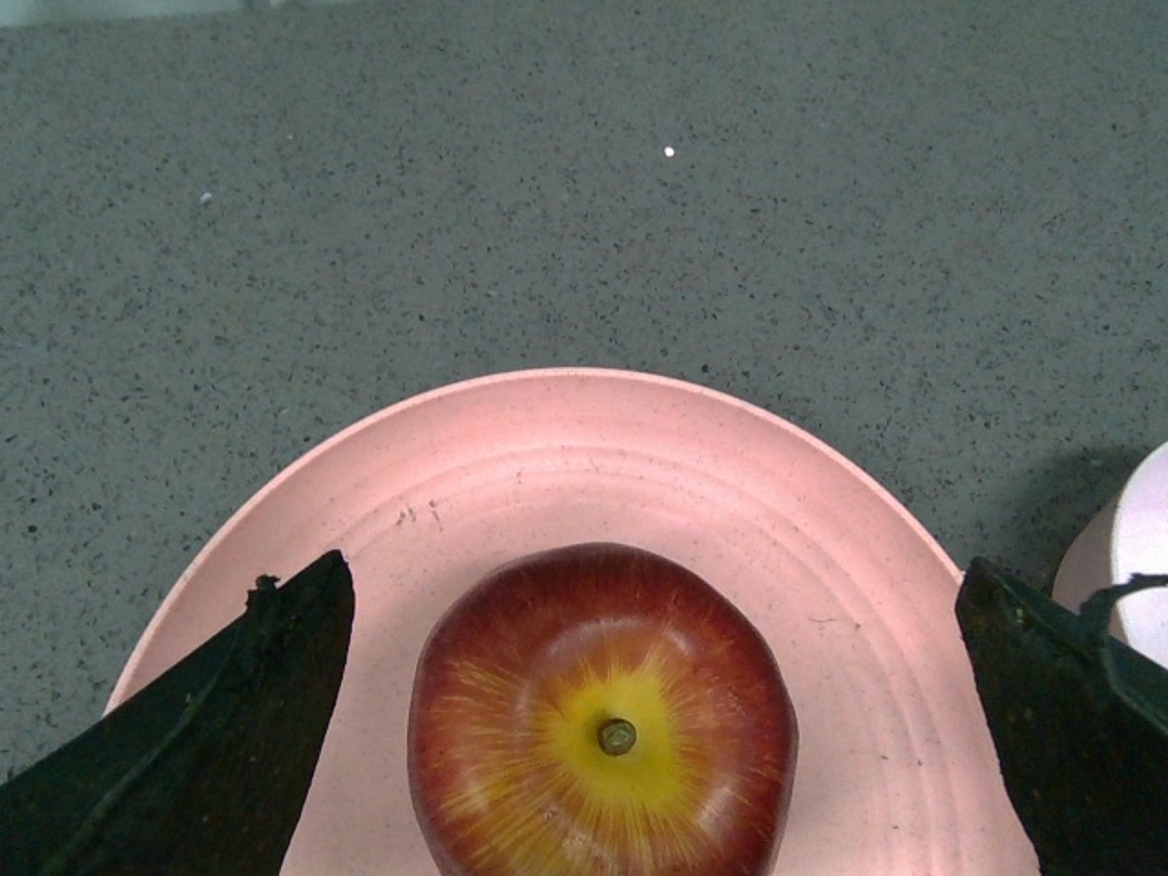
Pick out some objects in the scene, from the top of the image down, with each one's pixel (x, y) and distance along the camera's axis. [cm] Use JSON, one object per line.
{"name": "pink plate", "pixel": [427, 493], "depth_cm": 20.8}
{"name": "white cup", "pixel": [1128, 537], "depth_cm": 18.1}
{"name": "red apple", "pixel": [581, 709], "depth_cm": 12.4}

